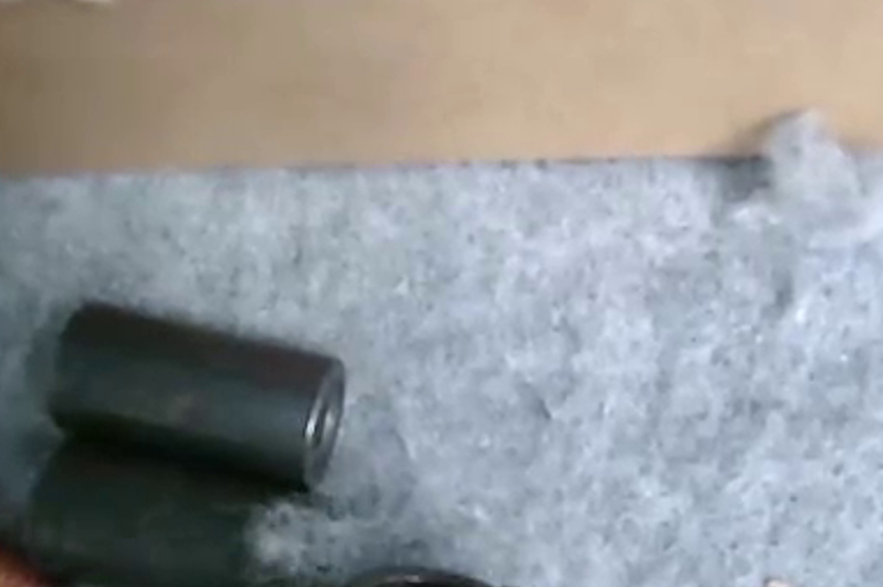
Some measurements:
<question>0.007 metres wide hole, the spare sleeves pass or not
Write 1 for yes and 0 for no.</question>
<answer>0</answer>
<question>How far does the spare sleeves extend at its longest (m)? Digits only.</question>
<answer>0.035</answer>
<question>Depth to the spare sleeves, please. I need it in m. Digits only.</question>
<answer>0.127</answer>
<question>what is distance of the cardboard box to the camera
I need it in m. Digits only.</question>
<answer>0.121</answer>
